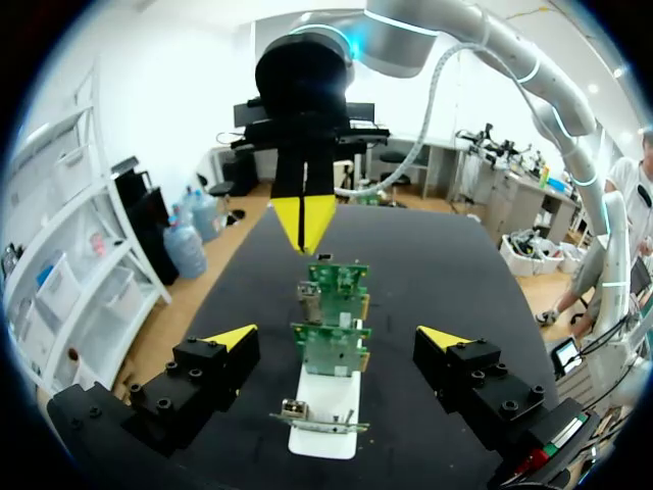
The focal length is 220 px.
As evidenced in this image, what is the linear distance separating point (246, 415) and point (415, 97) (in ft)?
9.689

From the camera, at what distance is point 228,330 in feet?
1.024

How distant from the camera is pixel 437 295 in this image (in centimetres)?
37.1

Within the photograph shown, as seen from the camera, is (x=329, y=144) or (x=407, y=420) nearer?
(x=329, y=144)

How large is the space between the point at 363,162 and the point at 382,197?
49.5 cm

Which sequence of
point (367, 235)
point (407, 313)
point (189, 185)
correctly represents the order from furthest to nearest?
1. point (189, 185)
2. point (367, 235)
3. point (407, 313)

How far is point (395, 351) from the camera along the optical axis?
28.9 centimetres

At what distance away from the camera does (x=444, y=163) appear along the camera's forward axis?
230.7 cm

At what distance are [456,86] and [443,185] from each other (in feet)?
4.519

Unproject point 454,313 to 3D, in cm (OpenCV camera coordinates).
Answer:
(21.4, 11.5, 33.4)

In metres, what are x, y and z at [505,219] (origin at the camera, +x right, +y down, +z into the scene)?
(1.458, -0.259, 1.418)

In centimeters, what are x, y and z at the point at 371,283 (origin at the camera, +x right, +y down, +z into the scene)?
(6.9, 6.3, 40.3)

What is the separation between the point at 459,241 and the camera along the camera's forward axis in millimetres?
507

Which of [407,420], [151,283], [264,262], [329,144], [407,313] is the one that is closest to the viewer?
[329,144]

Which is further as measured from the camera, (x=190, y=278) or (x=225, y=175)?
(x=225, y=175)

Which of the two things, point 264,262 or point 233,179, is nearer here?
point 264,262

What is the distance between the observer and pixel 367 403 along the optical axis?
22.8 centimetres

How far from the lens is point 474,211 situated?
2.173 metres

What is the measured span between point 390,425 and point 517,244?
6.102 feet

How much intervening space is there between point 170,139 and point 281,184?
2277 mm

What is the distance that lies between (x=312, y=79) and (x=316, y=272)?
0.187 meters

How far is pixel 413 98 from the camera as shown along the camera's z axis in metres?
2.018

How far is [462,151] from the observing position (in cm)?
194.4
